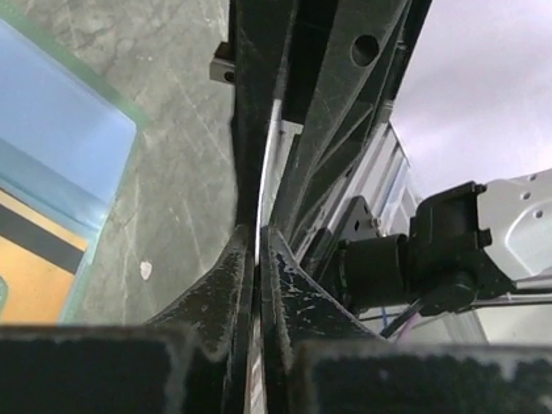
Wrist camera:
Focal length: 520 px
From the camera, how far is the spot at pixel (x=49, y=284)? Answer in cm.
23.9 cm
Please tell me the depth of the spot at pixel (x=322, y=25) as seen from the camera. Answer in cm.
16.0 cm
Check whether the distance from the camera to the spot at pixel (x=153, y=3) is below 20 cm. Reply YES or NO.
NO
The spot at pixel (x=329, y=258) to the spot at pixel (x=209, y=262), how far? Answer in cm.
15.0 cm
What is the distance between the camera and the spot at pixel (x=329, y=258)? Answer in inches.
18.3 in
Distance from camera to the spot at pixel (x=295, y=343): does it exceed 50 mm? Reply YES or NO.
YES
